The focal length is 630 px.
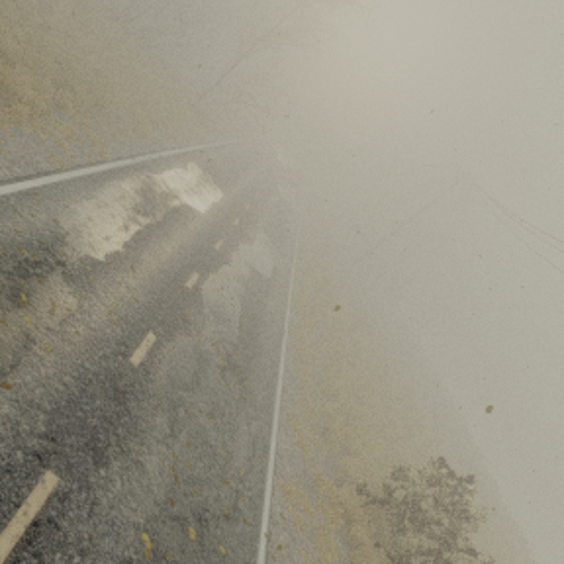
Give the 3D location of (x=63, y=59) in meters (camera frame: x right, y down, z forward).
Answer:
(-6.67, -6.73, 20.07)

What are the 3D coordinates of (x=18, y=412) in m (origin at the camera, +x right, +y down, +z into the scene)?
(-3.14, 1.58, 7.47)

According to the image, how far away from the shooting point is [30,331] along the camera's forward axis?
8.83 metres

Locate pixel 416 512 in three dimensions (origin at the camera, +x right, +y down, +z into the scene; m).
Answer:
(3.25, 5.58, 14.64)

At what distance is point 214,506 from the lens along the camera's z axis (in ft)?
31.8

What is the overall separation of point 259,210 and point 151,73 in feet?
28.9

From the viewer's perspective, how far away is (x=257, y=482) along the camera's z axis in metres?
11.6

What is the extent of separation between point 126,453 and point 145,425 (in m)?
0.93

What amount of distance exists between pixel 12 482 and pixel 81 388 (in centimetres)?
232

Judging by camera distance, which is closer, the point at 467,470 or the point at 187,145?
the point at 187,145

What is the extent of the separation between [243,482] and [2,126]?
889 centimetres

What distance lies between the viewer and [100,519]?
288 inches

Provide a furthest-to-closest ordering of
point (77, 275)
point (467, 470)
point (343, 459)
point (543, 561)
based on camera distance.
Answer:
point (543, 561) → point (467, 470) → point (343, 459) → point (77, 275)

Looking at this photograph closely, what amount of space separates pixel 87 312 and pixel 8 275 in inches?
58.3

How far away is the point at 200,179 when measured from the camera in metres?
25.9

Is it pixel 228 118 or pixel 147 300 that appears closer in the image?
pixel 147 300

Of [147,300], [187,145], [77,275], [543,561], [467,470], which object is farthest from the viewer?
[543,561]

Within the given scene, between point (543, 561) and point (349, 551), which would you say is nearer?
point (349, 551)

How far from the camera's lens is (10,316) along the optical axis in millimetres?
8726
